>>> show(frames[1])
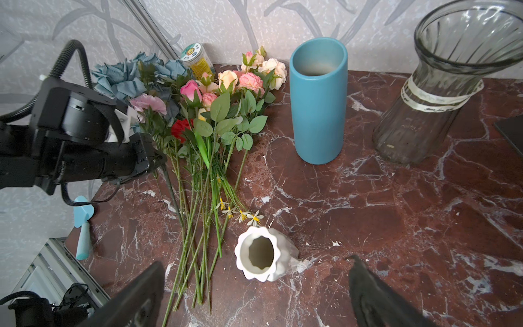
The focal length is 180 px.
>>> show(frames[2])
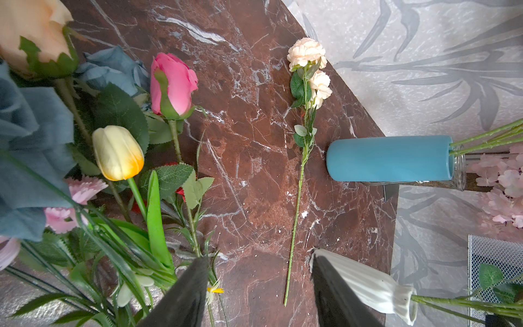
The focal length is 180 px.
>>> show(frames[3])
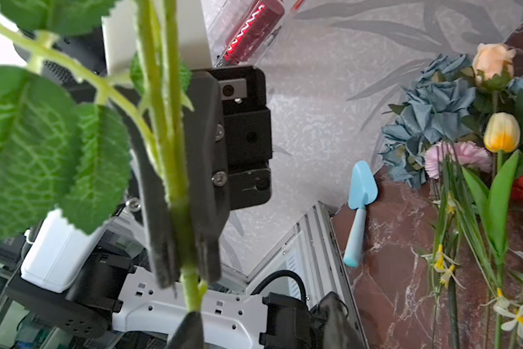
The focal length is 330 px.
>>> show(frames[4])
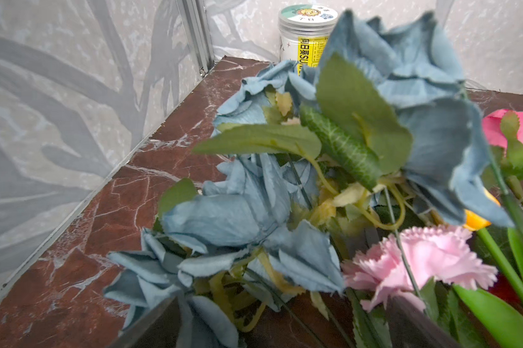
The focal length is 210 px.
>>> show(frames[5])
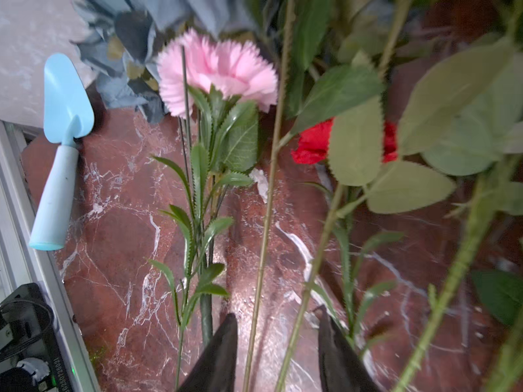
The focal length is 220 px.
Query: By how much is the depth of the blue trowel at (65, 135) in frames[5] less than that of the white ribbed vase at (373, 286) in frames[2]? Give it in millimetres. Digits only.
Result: 66
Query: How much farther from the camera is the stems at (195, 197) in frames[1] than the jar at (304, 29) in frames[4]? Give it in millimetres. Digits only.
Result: 209
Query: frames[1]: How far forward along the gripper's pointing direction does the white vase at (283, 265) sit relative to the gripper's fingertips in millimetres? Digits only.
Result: 73
